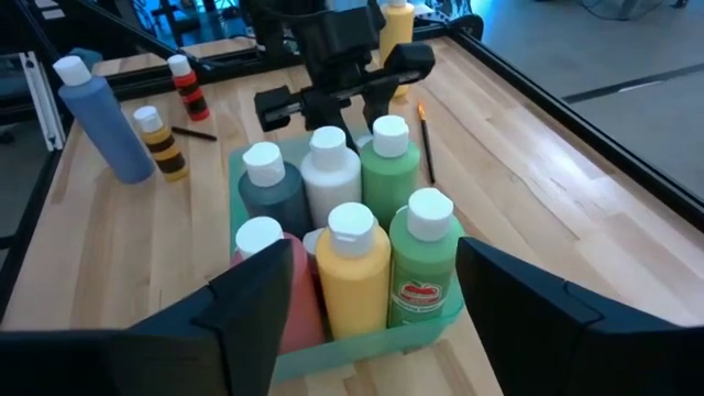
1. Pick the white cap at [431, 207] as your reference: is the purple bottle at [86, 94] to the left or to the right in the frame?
Left.
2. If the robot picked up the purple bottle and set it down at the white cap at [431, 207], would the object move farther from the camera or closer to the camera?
Closer.
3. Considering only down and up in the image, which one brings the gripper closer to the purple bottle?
Up.
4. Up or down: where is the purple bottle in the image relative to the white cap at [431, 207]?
Up.
